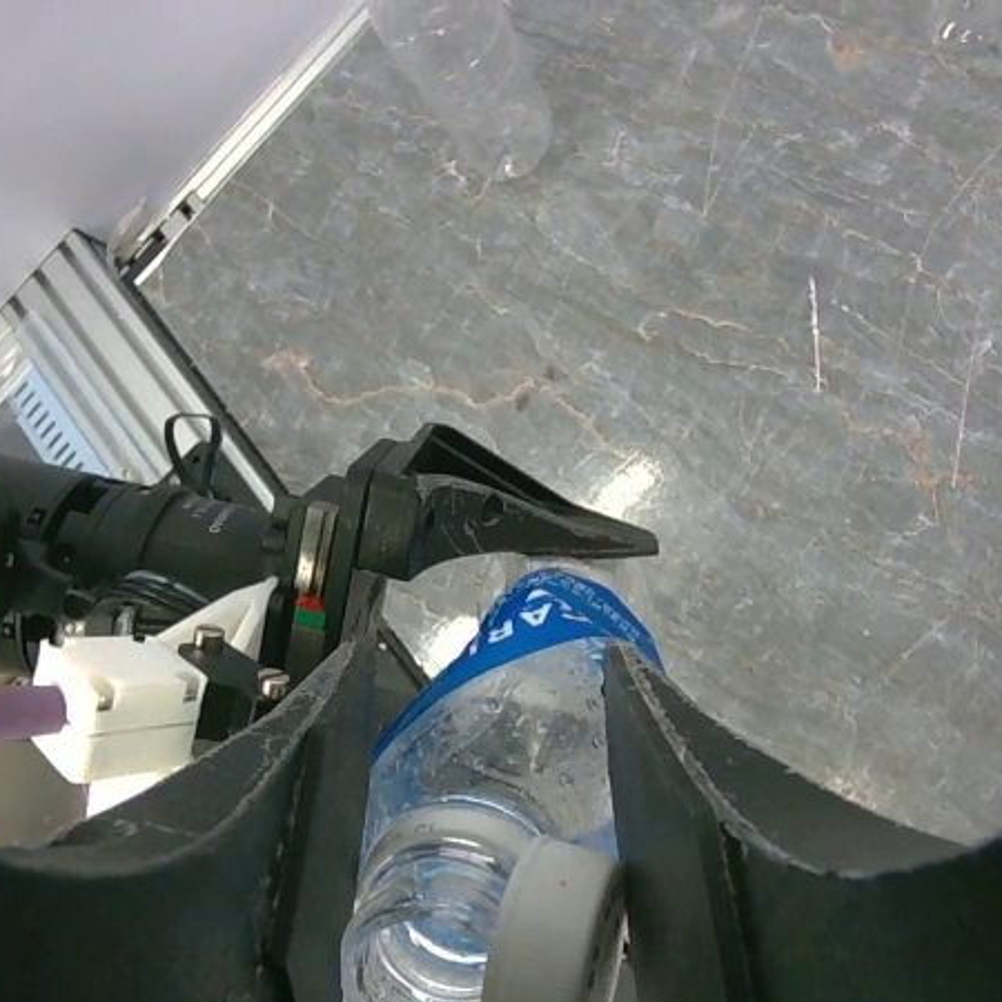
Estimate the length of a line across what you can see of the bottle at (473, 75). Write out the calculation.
True size ≈ 6.0 cm
Edge pixels: (424, 97), (524, 54)
Size in the image = √((524 − 424)² + (97 − 54)²) = 109 px
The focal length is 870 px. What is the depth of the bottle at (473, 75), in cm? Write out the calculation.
Distance = focal length × true size ÷ size in the image = 870 × 6.0 ÷ 109 = 47.9 cm
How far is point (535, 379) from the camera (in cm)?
55.0
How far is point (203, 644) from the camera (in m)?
0.14
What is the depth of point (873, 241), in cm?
49.6
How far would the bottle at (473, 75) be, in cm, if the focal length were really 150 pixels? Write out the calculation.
Distance = focal length × true size ÷ size in the image = 150 × 6.0 ÷ 109 = 8.3 cm
